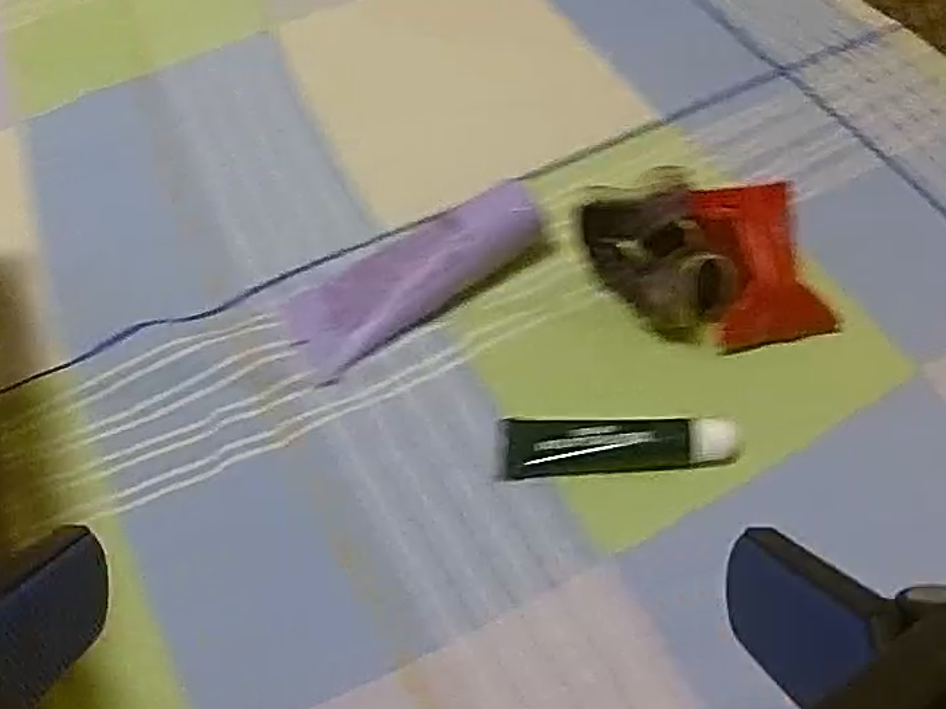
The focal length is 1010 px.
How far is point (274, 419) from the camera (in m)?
0.366
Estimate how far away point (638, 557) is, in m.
0.318
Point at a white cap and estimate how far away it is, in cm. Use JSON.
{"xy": [714, 441], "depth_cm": 33.1}
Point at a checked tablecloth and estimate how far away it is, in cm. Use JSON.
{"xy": [440, 83], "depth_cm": 48.5}
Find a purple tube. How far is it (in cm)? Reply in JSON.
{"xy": [420, 278], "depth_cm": 38.4}
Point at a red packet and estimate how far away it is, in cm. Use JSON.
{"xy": [762, 265], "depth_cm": 35.9}
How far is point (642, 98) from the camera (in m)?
0.469
